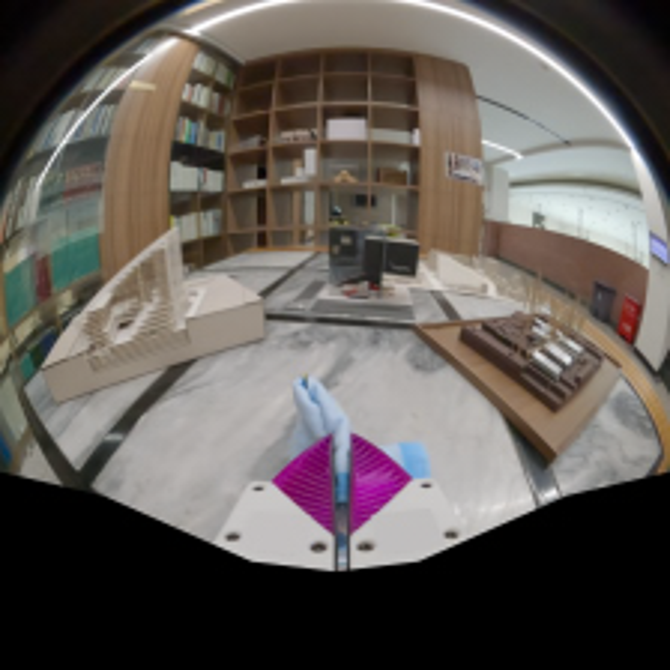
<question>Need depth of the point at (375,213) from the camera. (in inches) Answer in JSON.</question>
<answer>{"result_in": 231}</answer>
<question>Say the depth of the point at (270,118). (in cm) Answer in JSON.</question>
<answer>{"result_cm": 219}</answer>
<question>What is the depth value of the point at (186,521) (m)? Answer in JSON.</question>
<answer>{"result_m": 0.18}</answer>
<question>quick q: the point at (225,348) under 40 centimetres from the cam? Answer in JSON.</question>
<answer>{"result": false}</answer>
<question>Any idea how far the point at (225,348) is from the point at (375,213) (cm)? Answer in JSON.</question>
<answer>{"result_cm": 626}</answer>
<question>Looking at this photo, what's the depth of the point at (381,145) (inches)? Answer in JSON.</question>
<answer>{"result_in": 90}</answer>
